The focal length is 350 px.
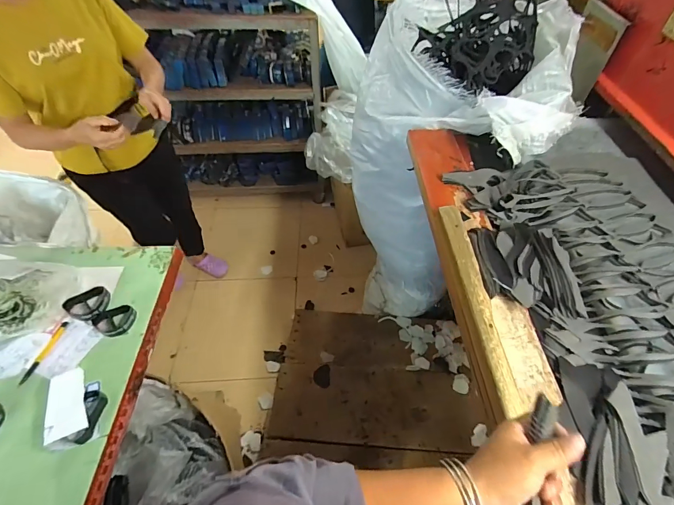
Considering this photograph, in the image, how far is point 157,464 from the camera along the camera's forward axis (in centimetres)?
84.1

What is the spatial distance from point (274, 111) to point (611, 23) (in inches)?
56.63

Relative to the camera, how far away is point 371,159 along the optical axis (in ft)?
3.463

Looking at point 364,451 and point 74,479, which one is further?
point 364,451

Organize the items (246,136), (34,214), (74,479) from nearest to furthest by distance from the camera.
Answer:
1. (74,479)
2. (34,214)
3. (246,136)

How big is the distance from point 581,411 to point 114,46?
55.28 inches

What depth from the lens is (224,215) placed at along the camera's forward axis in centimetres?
211.7

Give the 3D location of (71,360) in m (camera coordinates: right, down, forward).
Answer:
(-0.587, 0.240, 0.835)

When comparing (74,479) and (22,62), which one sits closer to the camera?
(74,479)

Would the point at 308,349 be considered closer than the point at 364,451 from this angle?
No

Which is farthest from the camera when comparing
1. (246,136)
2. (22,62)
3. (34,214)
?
(246,136)

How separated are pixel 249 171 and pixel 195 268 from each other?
2.092ft

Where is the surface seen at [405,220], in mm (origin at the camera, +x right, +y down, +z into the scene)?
(249, -117, 1229)

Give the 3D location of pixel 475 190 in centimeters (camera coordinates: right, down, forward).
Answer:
(30.2, -13.6, 73.2)

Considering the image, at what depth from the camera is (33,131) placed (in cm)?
97.8

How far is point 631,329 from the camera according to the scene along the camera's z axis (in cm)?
52.3

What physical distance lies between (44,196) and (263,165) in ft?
3.453

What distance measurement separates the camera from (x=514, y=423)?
1.153 ft

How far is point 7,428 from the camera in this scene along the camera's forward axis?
2.483ft

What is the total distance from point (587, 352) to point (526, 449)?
0.289 metres

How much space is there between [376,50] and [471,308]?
85.4 cm

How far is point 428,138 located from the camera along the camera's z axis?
0.836 metres

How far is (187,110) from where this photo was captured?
6.485 feet
